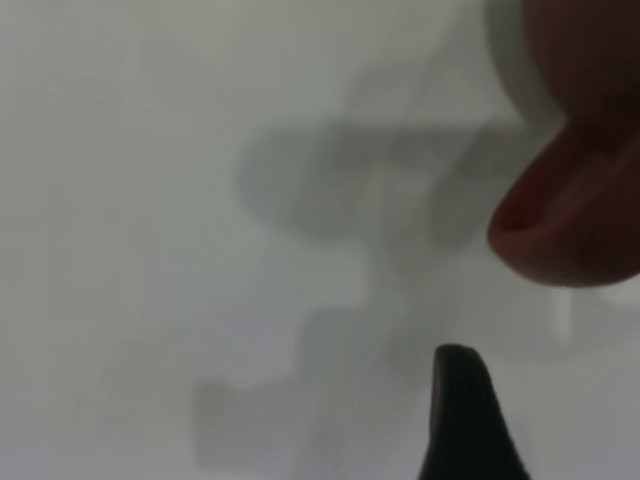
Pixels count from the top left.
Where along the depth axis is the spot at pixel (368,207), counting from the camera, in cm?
Approx. 19.7 centimeters.
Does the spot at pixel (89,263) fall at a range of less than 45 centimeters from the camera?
Yes.
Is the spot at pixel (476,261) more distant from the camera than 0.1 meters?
Yes.
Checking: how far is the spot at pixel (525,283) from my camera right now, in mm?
Approx. 195 millimeters.
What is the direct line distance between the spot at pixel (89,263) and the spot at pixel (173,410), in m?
Approx. 0.052 meters.
